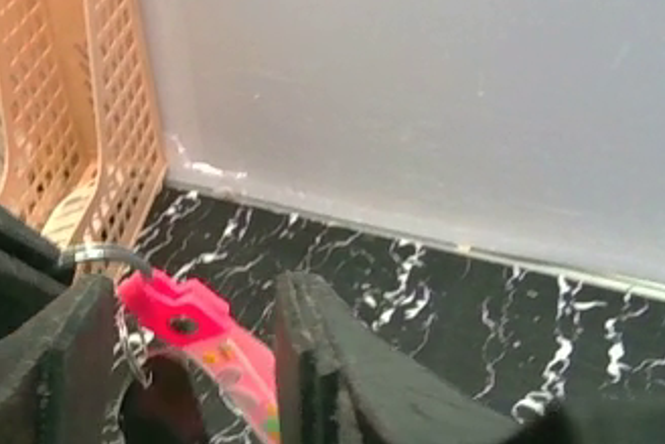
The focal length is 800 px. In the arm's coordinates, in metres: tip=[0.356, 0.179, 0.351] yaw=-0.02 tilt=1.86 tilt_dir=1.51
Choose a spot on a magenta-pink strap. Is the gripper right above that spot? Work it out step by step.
Magenta-pink strap: at (187, 315)
Spot straight below the gripper: below the image
Gap right in the image ≈ -0.006 m
Gap up in the image ≈ 0.022 m
Image right, in the arm's axes = (cos(yaw), sin(yaw)) = (cos(-0.02), sin(-0.02)) = (1.000, -0.020)
Image up, in the arm's axes = (-sin(yaw), cos(yaw)) = (0.020, 1.000)
Move = gap right · image right + gap up · image up = -0.006 · (1.000, -0.020) + 0.022 · (0.020, 1.000) = (-0.006, 0.022) m
Goal = tip + move = (0.356, 0.179) + (-0.006, 0.022) = (0.350, 0.201) m
Length of the move = √((-0.006)² + 0.022²) = 0.023 m
Lined up (within 0.02 m)? 0.023 ≥ 0.02, so no
